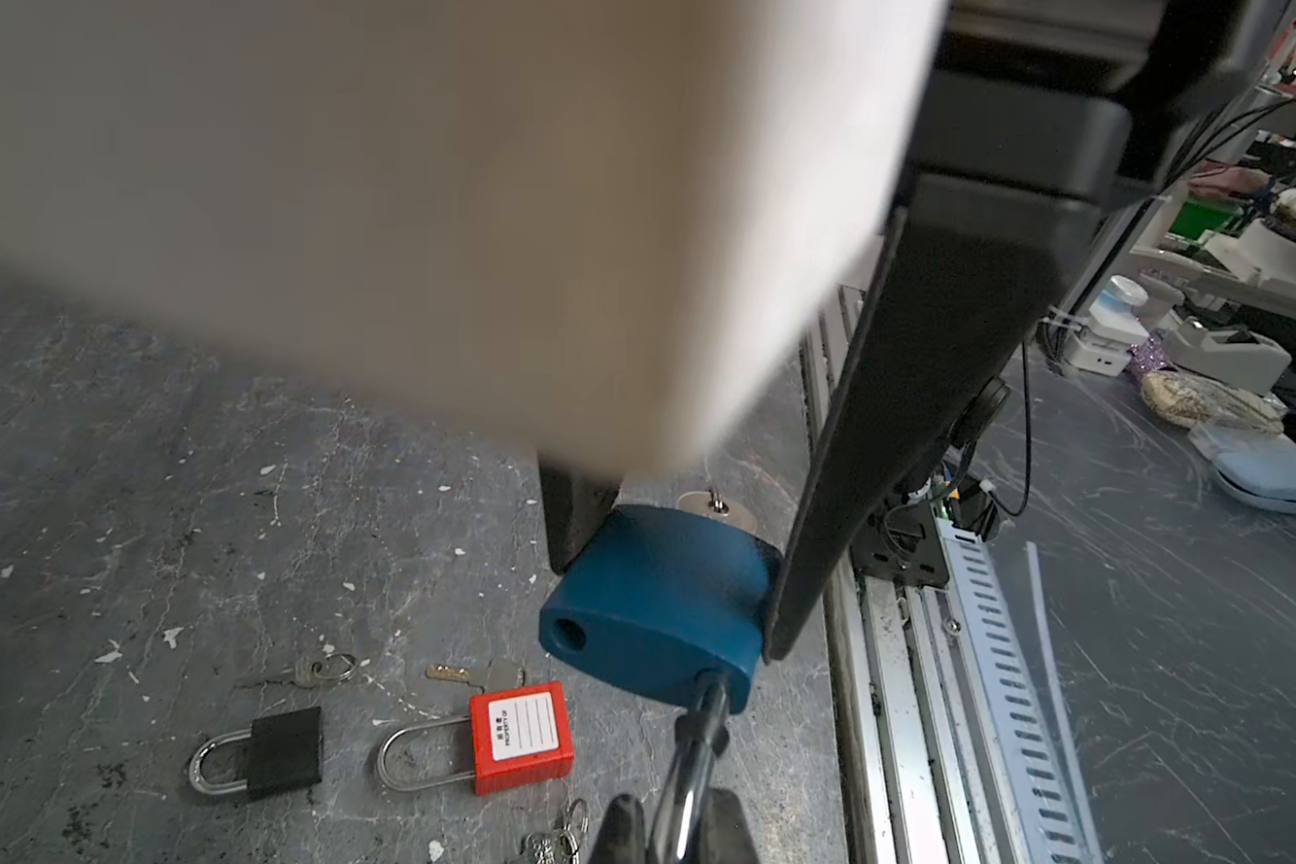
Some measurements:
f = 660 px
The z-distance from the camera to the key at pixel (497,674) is 0.346 m.
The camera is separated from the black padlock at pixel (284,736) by 0.296 m.
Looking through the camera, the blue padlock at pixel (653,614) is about 0.109 m away.
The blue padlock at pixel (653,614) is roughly 0.036 m across.
